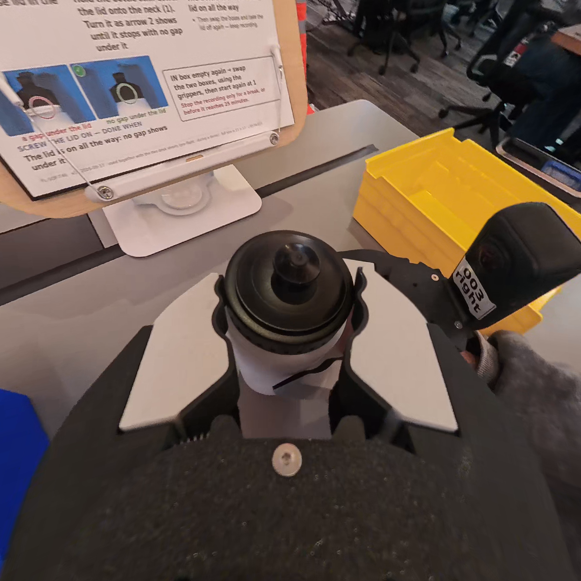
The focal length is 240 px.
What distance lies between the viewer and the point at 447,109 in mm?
1924

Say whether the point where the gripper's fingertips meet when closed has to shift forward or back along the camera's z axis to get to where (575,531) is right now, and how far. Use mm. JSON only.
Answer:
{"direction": "forward", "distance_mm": 101}

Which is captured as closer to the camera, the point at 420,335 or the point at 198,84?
the point at 420,335

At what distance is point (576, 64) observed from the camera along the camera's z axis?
1219 millimetres

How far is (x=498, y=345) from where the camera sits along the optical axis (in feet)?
0.782

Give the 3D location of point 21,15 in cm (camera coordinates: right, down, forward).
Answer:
(-19.0, -19.4, 17.2)

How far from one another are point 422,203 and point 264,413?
0.459 meters

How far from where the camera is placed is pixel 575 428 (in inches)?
8.43

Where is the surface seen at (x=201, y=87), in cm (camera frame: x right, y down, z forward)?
(-9.0, -20.5, 24.6)

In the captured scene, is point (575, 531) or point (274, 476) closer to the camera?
point (274, 476)

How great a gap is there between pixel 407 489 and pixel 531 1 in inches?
93.50

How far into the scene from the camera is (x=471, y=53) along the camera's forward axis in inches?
108.05

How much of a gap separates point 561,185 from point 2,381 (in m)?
1.805

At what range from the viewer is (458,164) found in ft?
1.395

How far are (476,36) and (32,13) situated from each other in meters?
4.801

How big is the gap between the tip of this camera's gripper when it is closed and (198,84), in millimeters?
239

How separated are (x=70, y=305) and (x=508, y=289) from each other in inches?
16.89

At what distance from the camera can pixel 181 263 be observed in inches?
13.78

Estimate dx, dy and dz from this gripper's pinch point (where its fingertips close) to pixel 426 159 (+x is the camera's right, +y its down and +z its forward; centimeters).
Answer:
(24.3, -22.3, 29.1)

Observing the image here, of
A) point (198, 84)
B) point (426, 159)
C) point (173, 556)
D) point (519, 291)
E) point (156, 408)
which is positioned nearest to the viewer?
point (173, 556)

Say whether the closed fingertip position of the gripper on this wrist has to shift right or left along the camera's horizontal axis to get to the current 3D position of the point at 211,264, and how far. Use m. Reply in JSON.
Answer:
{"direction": "left", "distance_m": 0.113}

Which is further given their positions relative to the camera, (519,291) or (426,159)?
(426,159)

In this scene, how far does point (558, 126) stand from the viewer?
4.684ft

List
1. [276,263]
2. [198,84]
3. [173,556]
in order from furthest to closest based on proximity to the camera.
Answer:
1. [198,84]
2. [276,263]
3. [173,556]

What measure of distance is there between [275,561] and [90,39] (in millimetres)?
328

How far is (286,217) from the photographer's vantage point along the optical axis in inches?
16.32

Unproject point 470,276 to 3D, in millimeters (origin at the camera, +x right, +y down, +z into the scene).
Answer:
(122, -10, 166)
